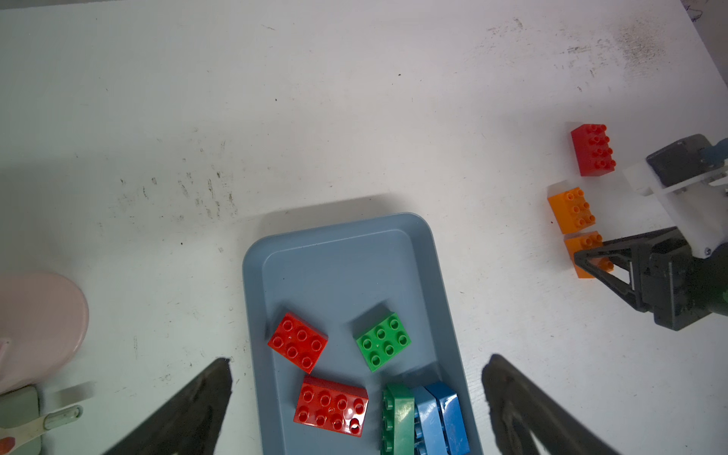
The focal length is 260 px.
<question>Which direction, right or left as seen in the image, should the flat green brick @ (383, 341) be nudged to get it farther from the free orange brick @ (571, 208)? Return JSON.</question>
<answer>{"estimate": "left"}</answer>
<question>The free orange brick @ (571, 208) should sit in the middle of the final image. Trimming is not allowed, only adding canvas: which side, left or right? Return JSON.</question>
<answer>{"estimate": "right"}</answer>
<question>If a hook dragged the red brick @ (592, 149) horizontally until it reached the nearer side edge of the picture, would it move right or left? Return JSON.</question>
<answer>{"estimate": "right"}</answer>
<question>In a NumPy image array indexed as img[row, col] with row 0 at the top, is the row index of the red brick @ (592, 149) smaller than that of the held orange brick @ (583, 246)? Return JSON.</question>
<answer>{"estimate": "yes"}</answer>
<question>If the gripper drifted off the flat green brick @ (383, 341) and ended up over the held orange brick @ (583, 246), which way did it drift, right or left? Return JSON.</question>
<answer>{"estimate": "right"}</answer>
